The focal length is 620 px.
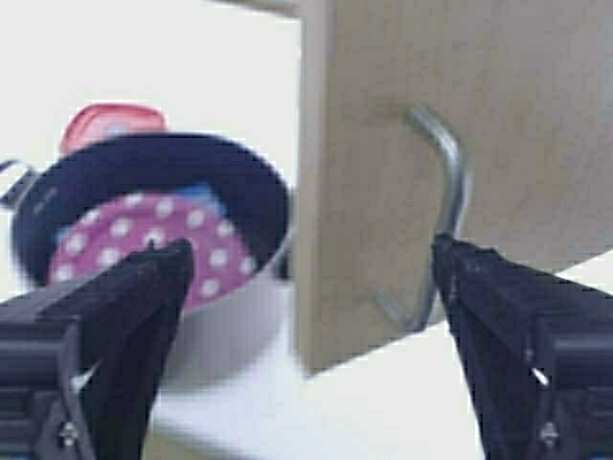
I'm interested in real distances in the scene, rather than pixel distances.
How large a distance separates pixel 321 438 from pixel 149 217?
0.297 m

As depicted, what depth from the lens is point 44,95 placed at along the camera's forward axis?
0.936m

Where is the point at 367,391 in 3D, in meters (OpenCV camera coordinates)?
(0.034, 0.175, 0.612)

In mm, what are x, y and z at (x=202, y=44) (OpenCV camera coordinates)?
(-193, -253, 902)

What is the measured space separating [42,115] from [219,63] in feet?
0.891

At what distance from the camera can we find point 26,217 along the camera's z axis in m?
0.601

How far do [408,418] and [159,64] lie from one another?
0.663 m

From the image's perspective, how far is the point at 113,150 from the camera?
66.9 centimetres

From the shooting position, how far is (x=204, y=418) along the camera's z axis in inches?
22.80

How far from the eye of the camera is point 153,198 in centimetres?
67.8

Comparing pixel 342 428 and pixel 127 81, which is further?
pixel 127 81

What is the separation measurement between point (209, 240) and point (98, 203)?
0.438 ft

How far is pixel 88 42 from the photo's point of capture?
3.245 ft

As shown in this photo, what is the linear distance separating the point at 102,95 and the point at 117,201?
34.6 centimetres

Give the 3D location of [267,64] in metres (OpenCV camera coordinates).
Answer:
(-0.094, -0.217, 0.877)

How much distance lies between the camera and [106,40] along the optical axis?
0.969m

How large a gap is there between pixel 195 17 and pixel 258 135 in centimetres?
19.1

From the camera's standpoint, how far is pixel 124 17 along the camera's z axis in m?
0.933

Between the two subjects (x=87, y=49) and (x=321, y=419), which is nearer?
(x=321, y=419)

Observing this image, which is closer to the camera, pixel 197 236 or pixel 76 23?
pixel 197 236

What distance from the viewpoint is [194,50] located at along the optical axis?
2.988ft
